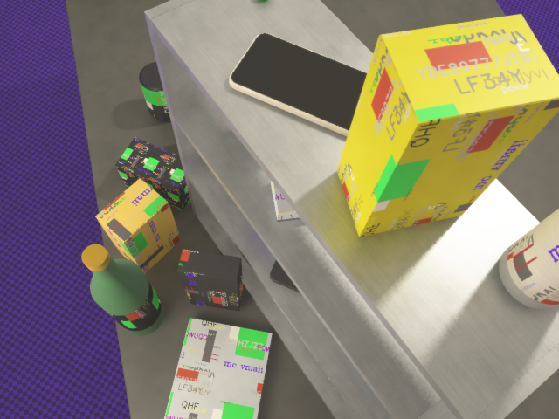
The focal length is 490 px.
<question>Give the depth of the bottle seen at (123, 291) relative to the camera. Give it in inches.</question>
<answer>26.5 inches</answer>
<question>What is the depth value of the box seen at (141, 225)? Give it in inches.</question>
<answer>30.3 inches</answer>
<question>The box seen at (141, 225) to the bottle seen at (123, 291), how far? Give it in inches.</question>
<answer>5.2 inches</answer>
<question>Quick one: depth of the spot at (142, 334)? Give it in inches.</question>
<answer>33.4 inches</answer>
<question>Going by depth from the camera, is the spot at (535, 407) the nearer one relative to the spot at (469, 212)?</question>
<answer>No</answer>
